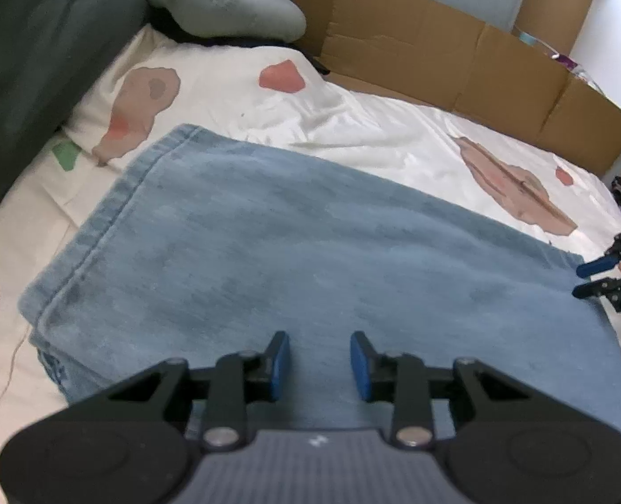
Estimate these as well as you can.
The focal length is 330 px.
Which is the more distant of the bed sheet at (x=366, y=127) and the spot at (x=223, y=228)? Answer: bed sheet at (x=366, y=127)
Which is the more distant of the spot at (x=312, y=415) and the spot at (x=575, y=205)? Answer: spot at (x=575, y=205)
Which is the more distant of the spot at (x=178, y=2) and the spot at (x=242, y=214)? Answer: spot at (x=178, y=2)
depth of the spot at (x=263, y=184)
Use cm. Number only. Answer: 23.2
